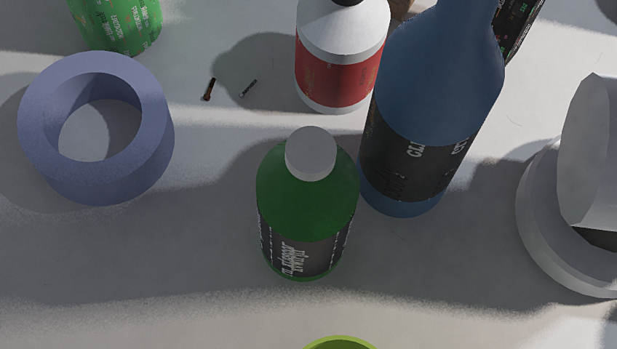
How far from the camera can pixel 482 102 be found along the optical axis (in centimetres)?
47.9

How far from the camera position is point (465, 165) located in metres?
0.674

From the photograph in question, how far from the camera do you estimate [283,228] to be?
51.4cm

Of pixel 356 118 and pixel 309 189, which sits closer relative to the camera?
pixel 309 189

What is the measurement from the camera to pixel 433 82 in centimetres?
46.3

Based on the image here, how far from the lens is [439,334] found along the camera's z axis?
624 mm

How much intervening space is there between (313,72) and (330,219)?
16.1 cm

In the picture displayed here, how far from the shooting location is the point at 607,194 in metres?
0.504

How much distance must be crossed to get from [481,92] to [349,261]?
0.710 ft

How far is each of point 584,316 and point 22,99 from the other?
0.466 metres

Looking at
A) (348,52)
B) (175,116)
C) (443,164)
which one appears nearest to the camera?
(443,164)

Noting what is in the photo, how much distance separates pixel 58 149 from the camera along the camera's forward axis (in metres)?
0.667

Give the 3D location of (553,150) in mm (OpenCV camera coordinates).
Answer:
(193, -19, 643)

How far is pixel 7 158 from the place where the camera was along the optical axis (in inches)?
26.12

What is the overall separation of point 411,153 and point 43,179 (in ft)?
1.012

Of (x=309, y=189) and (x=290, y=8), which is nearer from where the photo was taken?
(x=309, y=189)

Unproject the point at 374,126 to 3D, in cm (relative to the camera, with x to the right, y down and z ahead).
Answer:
(4.4, -3.2, 54.7)
